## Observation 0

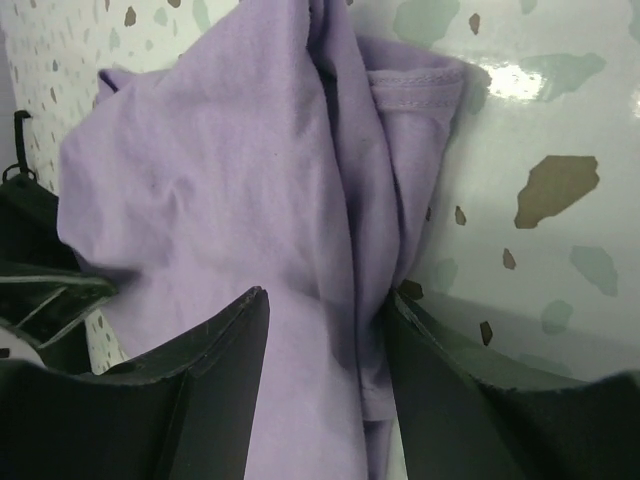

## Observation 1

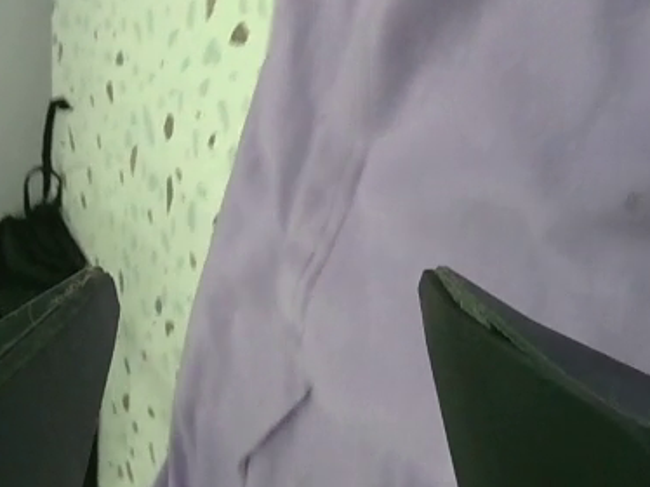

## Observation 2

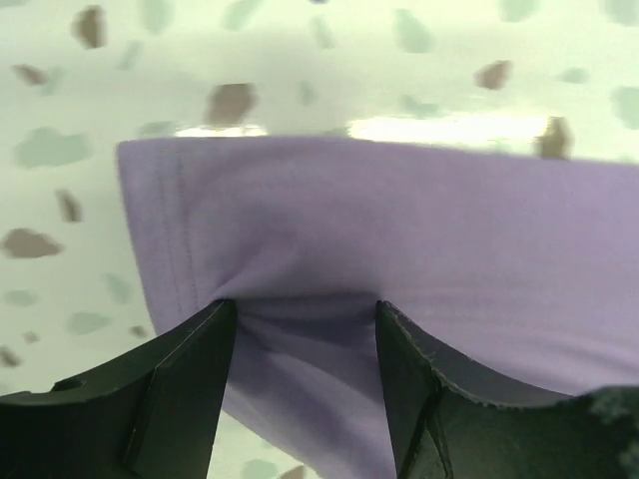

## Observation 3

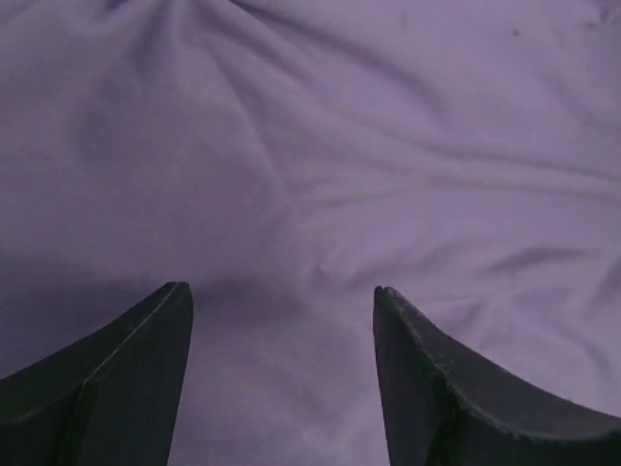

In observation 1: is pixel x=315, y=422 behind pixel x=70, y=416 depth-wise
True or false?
true
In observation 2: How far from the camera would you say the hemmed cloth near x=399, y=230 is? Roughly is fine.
15 cm
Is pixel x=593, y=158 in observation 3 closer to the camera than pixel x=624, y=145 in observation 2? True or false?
false
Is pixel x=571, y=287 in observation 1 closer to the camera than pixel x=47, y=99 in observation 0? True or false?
true
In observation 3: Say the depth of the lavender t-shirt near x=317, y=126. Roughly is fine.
20 cm
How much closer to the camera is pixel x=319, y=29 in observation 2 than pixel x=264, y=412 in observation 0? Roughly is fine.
7 cm
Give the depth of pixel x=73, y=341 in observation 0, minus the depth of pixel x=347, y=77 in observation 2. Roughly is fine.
43 cm
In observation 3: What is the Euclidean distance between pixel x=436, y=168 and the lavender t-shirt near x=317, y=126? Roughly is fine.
7 cm
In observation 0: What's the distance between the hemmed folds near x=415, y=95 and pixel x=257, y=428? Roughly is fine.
18 cm
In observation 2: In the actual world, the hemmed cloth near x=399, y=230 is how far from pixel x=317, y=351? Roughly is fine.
6 cm
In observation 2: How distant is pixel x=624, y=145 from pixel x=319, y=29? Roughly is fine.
12 cm
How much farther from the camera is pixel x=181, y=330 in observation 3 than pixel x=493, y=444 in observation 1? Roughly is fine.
3 cm
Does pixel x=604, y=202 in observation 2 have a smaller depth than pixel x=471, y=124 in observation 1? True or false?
true
